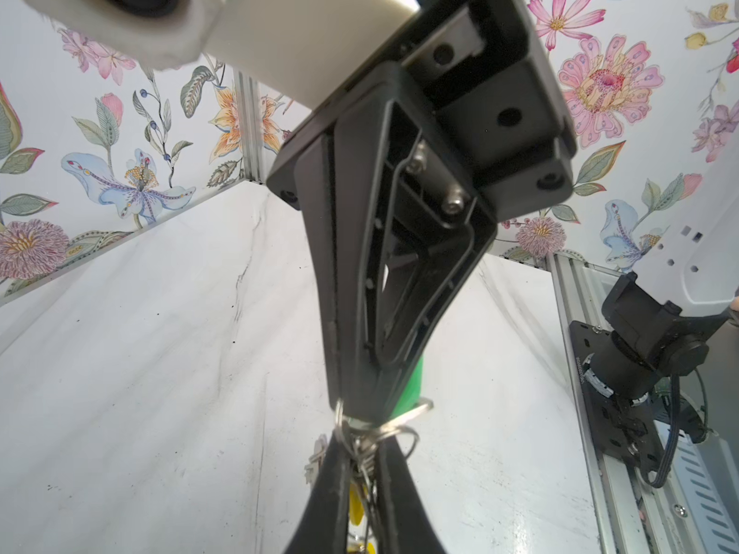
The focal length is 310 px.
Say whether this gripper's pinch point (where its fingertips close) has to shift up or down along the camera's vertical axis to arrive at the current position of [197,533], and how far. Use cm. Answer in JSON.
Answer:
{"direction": "down", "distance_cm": 14.4}

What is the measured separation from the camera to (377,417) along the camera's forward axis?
83 mm

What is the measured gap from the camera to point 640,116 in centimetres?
50.4

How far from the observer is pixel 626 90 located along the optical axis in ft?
1.62

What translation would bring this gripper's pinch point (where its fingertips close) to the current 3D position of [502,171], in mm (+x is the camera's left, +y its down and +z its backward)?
(-46, -81, -8)

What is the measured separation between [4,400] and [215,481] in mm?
234

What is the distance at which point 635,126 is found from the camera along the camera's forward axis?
51.3 cm

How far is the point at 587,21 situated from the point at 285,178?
60.0 centimetres

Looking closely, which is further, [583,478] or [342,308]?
[583,478]

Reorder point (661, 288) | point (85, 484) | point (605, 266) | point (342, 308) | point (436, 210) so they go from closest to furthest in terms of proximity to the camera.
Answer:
point (342, 308), point (436, 210), point (85, 484), point (661, 288), point (605, 266)

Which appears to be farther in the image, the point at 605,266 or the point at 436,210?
the point at 605,266

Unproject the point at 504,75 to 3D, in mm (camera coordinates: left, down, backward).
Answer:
(-36, -50, -82)

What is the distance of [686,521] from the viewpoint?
0.31m

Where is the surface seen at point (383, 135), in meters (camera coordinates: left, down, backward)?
(-0.003, -0.035, -0.080)

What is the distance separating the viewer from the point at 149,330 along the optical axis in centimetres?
39.0

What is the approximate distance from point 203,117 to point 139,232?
0.26 meters

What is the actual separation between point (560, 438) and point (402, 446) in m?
0.18

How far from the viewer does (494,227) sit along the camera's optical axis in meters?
0.12

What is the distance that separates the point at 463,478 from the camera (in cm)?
30.8

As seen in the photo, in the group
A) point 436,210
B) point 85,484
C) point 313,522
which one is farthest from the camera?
point 85,484

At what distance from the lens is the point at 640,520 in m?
0.30

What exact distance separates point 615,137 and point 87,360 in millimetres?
821

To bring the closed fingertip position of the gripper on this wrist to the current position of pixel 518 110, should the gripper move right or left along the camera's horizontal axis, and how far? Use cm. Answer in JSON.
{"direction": "right", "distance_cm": 4.5}

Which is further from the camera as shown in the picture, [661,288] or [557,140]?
[661,288]

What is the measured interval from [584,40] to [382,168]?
1.996ft

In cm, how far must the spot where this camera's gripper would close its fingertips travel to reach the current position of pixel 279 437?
25.6

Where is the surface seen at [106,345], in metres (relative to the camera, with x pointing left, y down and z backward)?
(0.313, 0.076, -0.365)
